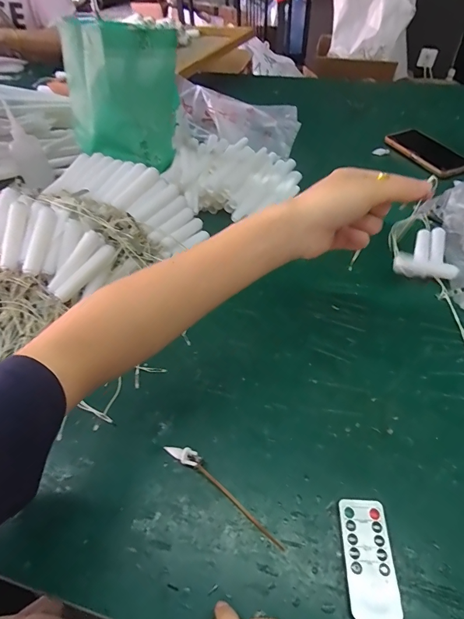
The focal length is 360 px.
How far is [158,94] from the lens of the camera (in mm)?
579

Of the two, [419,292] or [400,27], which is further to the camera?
[400,27]

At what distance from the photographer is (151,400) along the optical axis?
0.405 m

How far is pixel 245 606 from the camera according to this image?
287 mm

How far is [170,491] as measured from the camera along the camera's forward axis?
13.47 inches

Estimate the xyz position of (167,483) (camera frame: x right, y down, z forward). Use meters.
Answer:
(-0.062, 0.167, 0.347)

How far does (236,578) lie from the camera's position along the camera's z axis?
0.298 metres

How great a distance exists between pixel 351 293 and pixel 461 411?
191 millimetres

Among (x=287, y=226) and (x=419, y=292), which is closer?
(x=287, y=226)

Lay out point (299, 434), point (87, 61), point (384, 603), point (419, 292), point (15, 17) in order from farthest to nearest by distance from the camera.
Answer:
1. point (15, 17)
2. point (87, 61)
3. point (419, 292)
4. point (299, 434)
5. point (384, 603)

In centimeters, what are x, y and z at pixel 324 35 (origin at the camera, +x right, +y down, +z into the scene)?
(56.6, -166.9, 219.8)

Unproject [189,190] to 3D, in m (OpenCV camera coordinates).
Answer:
(-0.068, -0.192, 0.584)

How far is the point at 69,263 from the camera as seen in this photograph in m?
0.447

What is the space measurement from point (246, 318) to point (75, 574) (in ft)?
1.025

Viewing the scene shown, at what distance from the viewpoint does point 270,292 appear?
51.0 cm

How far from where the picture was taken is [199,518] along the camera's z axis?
324 mm

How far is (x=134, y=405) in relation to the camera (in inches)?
15.77

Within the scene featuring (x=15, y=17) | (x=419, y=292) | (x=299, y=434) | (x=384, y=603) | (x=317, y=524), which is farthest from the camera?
(x=15, y=17)

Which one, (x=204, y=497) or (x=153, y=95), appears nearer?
(x=204, y=497)

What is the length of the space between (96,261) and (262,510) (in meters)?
0.341

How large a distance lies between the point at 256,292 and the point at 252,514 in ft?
0.907

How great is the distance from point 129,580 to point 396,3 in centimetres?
263.0

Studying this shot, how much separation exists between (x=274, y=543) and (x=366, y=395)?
17.7cm
